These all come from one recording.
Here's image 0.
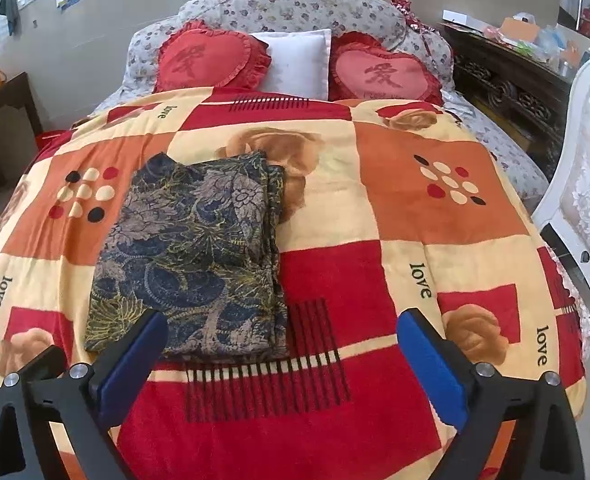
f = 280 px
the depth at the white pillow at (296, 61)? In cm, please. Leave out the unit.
76
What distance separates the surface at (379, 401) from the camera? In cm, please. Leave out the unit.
22
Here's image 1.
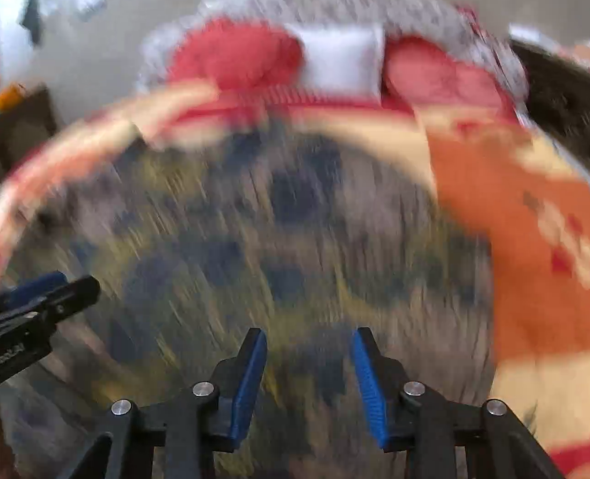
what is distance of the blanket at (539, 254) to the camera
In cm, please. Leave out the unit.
17
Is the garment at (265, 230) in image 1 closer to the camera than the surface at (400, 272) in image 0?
Yes.
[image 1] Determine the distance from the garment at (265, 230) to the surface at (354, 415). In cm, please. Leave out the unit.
12
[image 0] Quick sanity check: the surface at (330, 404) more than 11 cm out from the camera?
Yes.
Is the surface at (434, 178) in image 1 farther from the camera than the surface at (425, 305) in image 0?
No.
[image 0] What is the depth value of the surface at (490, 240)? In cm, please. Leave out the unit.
36
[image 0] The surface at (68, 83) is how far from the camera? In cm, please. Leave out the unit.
100
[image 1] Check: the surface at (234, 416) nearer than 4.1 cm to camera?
No.
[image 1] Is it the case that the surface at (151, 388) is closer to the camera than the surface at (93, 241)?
Yes.
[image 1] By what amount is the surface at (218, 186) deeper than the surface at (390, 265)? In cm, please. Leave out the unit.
5
